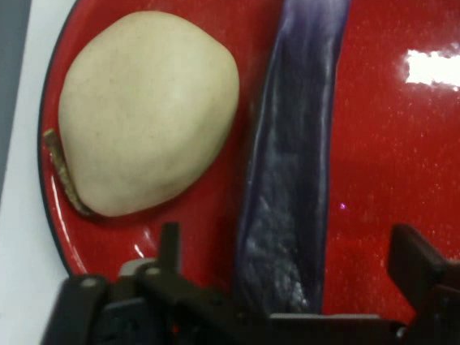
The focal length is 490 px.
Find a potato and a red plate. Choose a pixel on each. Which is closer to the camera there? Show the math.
Potato: pixel (148, 110), depth ~ 19.8 cm
Red plate: pixel (395, 158), depth ~ 22.9 cm
Comparison: 19.8 < 22.9
Closer: potato
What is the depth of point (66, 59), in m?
0.24
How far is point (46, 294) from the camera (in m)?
0.26
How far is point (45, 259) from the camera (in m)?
0.26
